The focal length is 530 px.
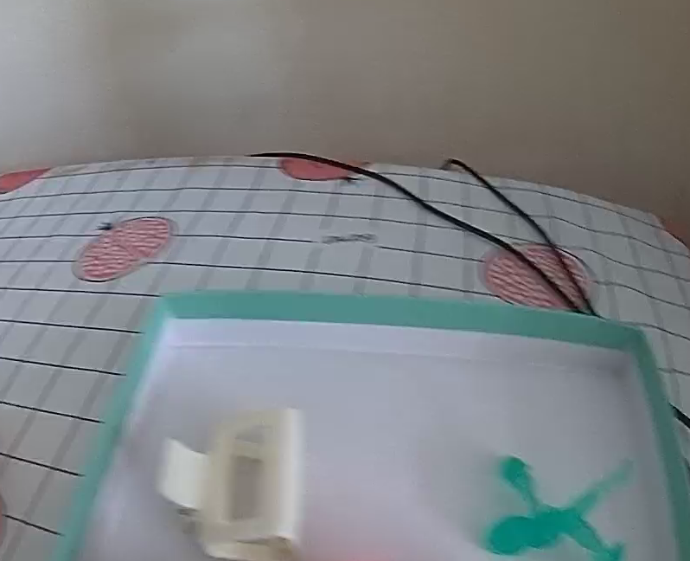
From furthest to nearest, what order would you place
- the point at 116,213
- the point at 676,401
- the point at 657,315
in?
the point at 116,213 > the point at 657,315 > the point at 676,401

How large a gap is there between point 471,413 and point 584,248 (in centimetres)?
16.1

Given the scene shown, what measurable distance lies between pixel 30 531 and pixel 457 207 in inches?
12.32

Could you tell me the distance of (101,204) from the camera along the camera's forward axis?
0.38 metres

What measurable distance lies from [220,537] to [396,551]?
65 millimetres

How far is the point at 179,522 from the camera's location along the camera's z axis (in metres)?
0.18

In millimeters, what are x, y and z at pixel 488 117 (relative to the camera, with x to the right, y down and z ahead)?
(123, -141, 425)

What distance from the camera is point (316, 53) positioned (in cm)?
42.2

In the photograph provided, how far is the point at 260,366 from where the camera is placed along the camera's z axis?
24.2cm

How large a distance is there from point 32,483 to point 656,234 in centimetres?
42.0

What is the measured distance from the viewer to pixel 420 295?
28.7 centimetres

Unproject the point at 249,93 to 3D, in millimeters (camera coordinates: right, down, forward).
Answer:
(-77, -171, 455)

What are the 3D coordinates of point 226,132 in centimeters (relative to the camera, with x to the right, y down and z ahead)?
(-10.4, -14.4, 48.3)

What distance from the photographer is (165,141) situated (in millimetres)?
496

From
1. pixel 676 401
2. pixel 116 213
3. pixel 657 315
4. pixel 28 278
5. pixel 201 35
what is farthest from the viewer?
pixel 201 35

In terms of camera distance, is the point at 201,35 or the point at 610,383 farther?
the point at 201,35

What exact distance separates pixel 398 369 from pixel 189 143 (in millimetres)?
354

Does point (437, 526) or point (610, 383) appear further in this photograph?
point (610, 383)

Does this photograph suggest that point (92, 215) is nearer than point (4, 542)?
No

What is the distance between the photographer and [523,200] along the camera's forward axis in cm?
35.9

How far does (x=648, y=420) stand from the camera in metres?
0.20

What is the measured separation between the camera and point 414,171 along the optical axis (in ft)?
1.27

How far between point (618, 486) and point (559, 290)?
118mm
